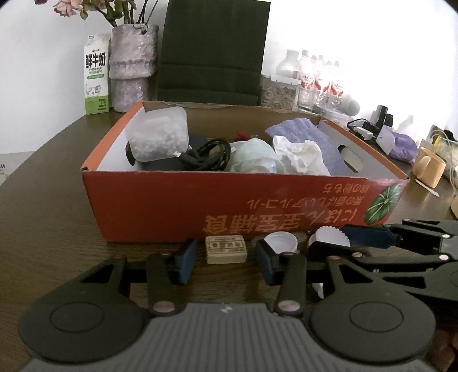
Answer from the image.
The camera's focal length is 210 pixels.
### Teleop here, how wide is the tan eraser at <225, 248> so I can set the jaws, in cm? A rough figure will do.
Best guess: 3 centimetres.

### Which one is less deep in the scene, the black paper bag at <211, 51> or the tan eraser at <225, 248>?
The tan eraser is closer to the camera.

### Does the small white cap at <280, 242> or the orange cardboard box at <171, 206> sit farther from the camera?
Farther: the small white cap

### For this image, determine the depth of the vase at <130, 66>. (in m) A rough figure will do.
Roughly 0.42 metres.

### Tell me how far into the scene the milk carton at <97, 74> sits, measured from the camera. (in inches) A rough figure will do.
Looks like 17 inches.

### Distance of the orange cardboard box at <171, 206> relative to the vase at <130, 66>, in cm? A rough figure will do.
About 46 centimetres.

